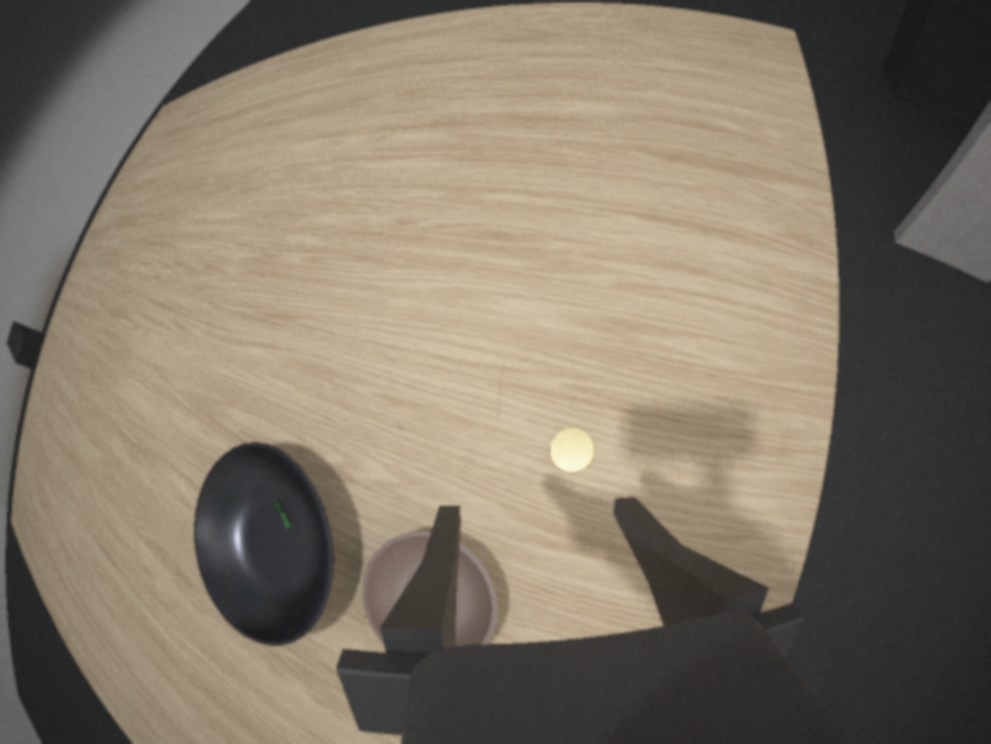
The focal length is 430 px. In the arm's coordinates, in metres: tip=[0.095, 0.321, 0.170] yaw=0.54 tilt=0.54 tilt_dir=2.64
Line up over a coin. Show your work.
Coin: at (572, 450)
Where the gripper would land: (570, 502)
Error right in the image ≈ 0.002 m
Error up in the image ≈ 0.029 m
Image right, in the arm's axes = (cos(yaw), sin(yaw)) = (cos(0.54), sin(0.54)) = (0.858, 0.514)
Image up, in the arm's axes = (-sin(yaw), cos(yaw)) = (-0.514, 0.858)
Move = error right × image right + error up × image up = 0.002 × (0.858, 0.514) + 0.029 × (-0.514, 0.858) = (-0.013, 0.026) m
New position = tip + move = (0.095, 0.321) + (-0.013, 0.026) = (0.082, 0.347) m
Distance to move = √((-0.013)² + 0.026²) = 0.029 m
Lined up before the move (within 0.02 m)? 0.029 ≥ 0.02, so no
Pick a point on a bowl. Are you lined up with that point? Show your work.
Bowl: at (398, 571)
Where the gripper would land: (570, 502)
Error right in the image ≈ -0.106 m
Error up in the image ≈ -0.043 m
Image right, in the arm's axes = (cos(yaw), sin(yaw)) = (cos(0.54), sin(0.54)) = (0.858, 0.514)
Image up, in the arm's axes = (-sin(yaw), cos(yaw)) = (-0.514, 0.858)
Move = error right × image right + error up × image up = -0.106 × (0.858, 0.514) + (-0.043) × (-0.514, 0.858) = (-0.069, -0.091) m
New position = tip + move = (0.095, 0.321) + (-0.069, -0.091) = (0.026, 0.230) m
Distance to move = √((-0.069)² + (-0.091)²) = 0.114 m
Lined up (within 0.02 m)? 0.114 ≥ 0.02, so no
